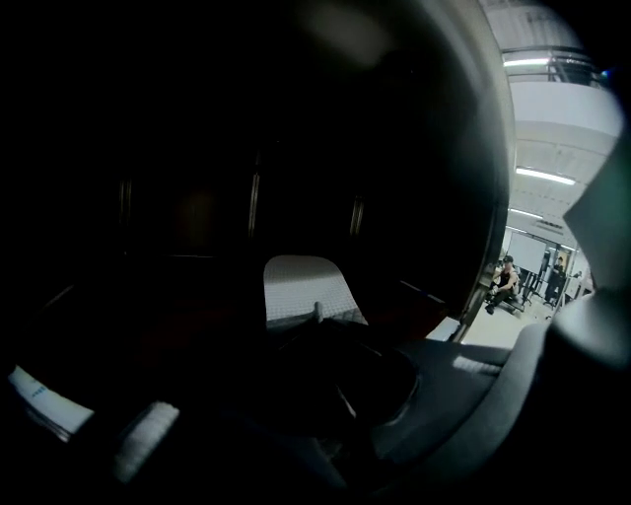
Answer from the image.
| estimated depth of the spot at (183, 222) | 29.1 centimeters |
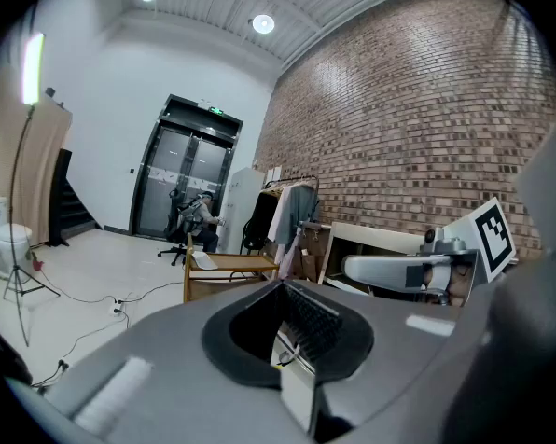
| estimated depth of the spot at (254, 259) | 117.9 centimeters |
